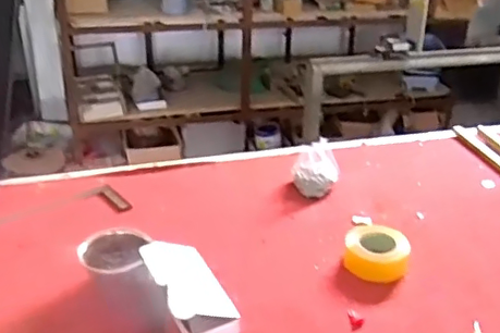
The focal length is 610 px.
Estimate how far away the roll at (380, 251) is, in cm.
125.0
